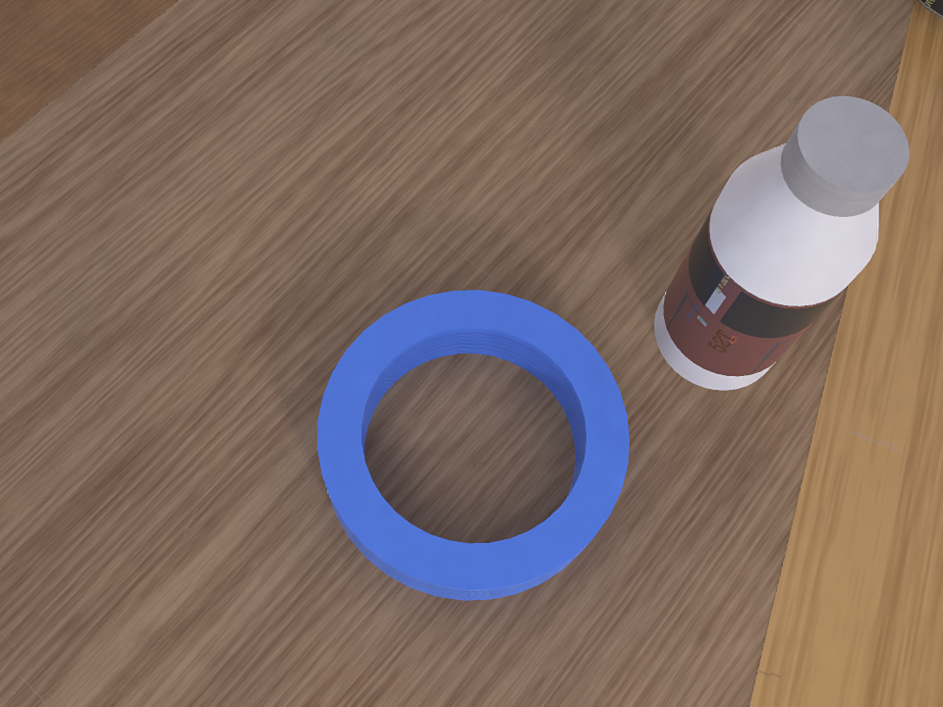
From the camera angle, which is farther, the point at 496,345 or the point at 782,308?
the point at 496,345

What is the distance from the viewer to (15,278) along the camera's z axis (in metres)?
0.369

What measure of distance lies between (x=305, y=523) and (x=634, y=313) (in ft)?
0.479

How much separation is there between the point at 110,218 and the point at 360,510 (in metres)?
0.159

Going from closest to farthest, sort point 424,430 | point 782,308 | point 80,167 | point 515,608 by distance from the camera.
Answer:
point 782,308 < point 515,608 < point 424,430 < point 80,167

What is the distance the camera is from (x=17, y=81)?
142.2 cm

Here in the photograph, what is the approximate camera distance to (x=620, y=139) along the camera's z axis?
40.8 cm

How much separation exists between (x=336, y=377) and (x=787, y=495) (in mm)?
167

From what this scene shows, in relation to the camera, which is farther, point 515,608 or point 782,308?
point 515,608

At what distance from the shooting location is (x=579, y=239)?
38.9 centimetres

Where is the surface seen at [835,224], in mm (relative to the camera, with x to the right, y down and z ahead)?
(100, -36, 272)

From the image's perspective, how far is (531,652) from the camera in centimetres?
32.9

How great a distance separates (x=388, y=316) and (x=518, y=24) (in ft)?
0.531

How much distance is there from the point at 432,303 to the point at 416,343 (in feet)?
0.052

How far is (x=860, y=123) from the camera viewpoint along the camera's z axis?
0.264 metres

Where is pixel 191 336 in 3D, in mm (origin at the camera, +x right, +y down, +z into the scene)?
(-104, -6, 364)

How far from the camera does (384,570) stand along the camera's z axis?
1.082 ft

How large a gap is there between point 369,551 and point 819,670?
0.514 feet

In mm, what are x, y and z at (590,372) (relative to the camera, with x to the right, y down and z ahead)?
(41, 7, 342)

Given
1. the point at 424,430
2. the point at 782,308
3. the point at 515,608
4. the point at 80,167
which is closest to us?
the point at 782,308

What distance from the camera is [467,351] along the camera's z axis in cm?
36.6

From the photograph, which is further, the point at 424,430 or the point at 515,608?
the point at 424,430

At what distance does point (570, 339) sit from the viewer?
13.64 inches
